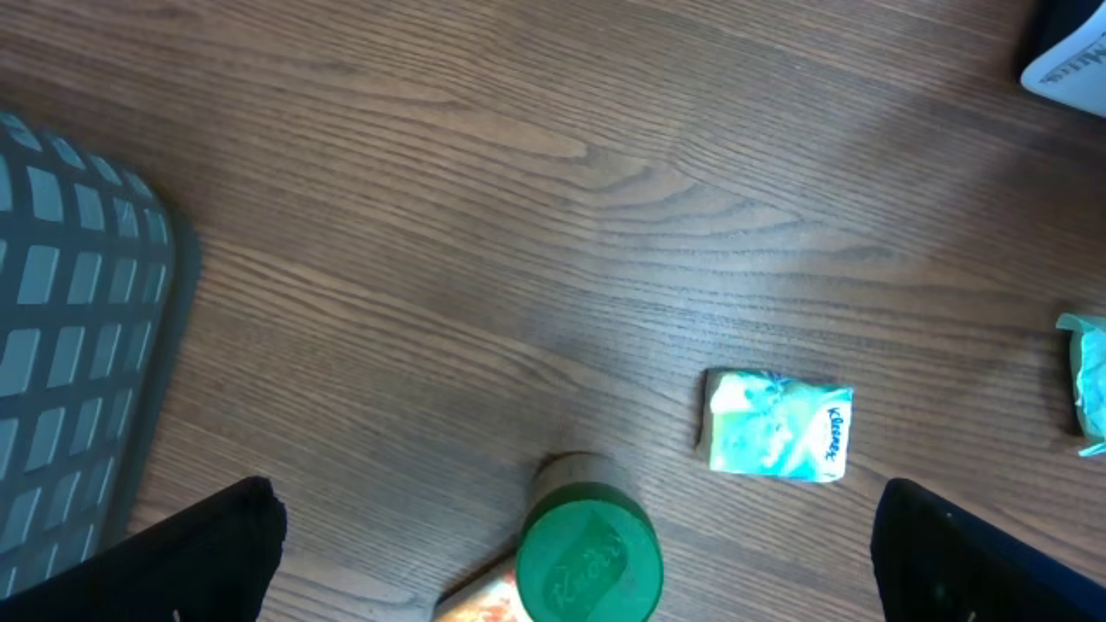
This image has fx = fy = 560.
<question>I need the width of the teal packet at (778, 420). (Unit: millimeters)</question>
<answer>Maybe 53 mm.</answer>
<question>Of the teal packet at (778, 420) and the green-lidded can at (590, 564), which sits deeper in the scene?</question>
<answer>That's the teal packet.</answer>
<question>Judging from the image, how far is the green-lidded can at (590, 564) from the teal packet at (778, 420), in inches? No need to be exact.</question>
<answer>Close to 5 in.</answer>
